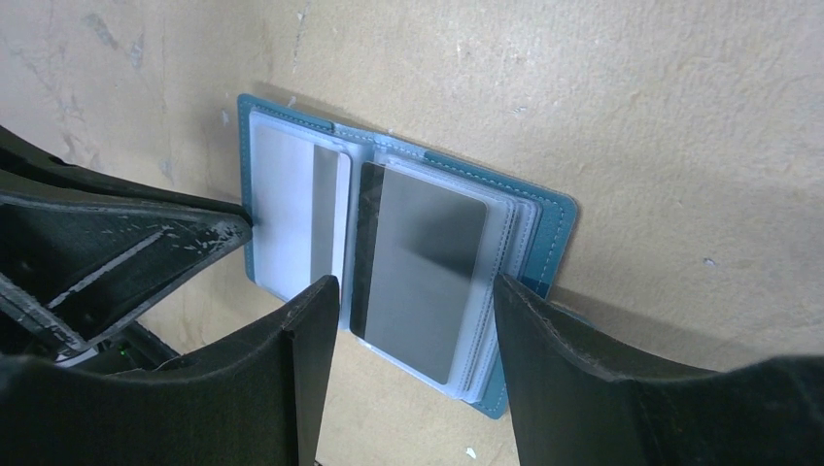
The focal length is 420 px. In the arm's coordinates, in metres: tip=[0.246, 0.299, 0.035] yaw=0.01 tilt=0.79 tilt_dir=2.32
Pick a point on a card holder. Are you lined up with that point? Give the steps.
Card holder: pixel (379, 213)
Going straight down, the gripper lands at: (440, 267)
Gap right in the image ~ -0.028 m
Gap up in the image ~ 0.017 m
Image right, in the arm's axes = (cos(yaw), sin(yaw)) = (cos(0.01), sin(0.01)) = (1.000, 0.010)
Image up, in the arm's axes = (-sin(yaw), cos(yaw)) = (-0.010, 1.000)
Move = gap right * image right + gap up * image up = -0.028 * (1.000, 0.010) + 0.017 * (-0.010, 1.000) = (-0.028, 0.017) m
New position = tip + move = (0.246, 0.299) + (-0.028, 0.017) = (0.218, 0.316) m
Distance to move = sqrt((-0.028)**2 + 0.017**2) = 0.033 m
Lined up (within 0.02 m)? 0.033 >= 0.02, so no
